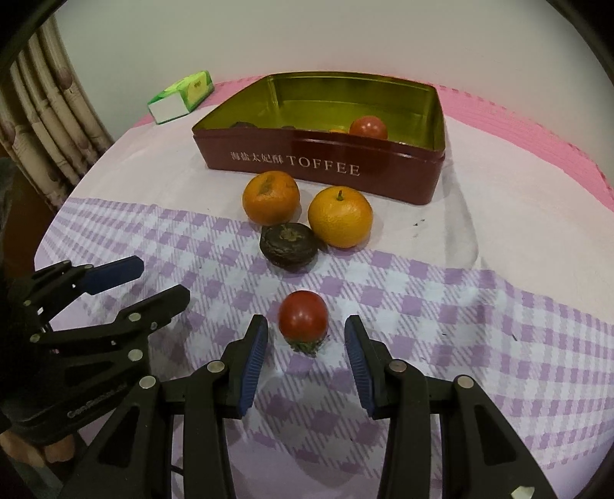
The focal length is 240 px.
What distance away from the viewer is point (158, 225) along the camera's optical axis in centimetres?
20.2

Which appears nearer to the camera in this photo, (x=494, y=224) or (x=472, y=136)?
(x=494, y=224)

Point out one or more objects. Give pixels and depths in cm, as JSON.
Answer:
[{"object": "checked cloth", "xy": [441, 307], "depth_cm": 12.9}, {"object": "tomato", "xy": [303, 316], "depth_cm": 11.1}]

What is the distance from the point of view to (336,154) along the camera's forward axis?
0.164 meters

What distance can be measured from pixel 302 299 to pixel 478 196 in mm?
184

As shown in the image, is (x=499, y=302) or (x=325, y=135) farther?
(x=325, y=135)

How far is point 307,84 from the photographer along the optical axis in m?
0.268

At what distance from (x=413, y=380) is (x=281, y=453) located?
0.091 m

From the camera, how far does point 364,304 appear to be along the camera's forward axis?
0.139 metres

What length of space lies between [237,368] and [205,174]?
220mm

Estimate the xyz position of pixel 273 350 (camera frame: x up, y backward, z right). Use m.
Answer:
(-0.053, -0.132, -0.019)

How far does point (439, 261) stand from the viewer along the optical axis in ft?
0.474

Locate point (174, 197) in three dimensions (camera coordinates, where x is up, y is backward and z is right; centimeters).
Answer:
(6.8, -22.1, -14.1)

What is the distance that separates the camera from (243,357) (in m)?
0.082

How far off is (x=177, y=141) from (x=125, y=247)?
201 millimetres

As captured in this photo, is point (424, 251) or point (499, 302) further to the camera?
point (424, 251)

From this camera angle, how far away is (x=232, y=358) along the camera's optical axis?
81mm

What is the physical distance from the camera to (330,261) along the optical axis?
0.156m
